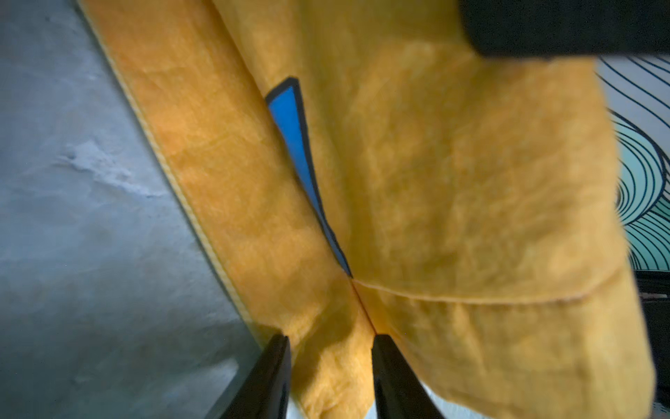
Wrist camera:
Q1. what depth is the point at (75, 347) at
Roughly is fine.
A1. 68mm

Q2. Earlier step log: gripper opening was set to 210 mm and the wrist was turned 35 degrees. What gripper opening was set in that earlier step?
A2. The gripper opening was set to 210 mm.

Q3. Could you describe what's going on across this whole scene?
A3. A gripper's two dark tips are close to a yellow-orange cloth with a small blue, dark-edged shape showing along a fold. The cloth lies over a grey surface, and a pattern of curved dark lines on white and teal shows at the right.

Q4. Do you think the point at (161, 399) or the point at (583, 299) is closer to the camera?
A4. the point at (583, 299)

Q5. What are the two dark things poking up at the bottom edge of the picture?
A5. The gripper's fingertips

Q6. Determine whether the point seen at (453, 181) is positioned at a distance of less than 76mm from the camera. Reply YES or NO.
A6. YES

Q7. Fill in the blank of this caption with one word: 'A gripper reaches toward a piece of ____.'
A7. Fabric

